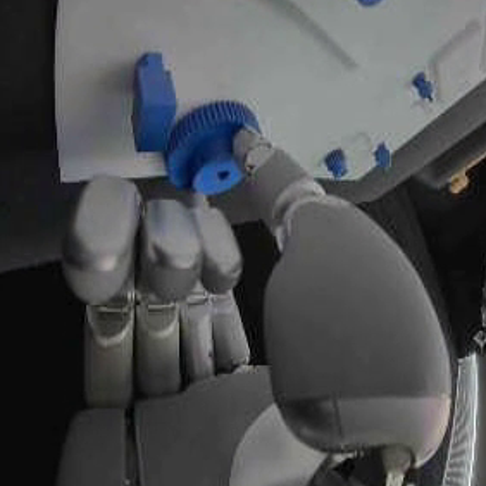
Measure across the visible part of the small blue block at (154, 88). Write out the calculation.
Physical size: about 3.1 cm
Endpoints: (152, 152), (156, 53)
Size in the image = sqrt((156 - 152)^2 + (152 - 53)^2) = 99 px
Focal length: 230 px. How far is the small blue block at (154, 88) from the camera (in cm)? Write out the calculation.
Depth = focal length * physical size / size in the image = 230 * 3.1 / 99 = 7.2 cm
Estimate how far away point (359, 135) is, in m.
0.207
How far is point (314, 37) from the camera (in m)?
0.095
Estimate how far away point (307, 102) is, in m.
0.138
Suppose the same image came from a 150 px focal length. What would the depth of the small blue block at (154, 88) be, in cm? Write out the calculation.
Depth = focal length * physical size / size in the image = 150 * 3.1 / 99 = 4.7 cm
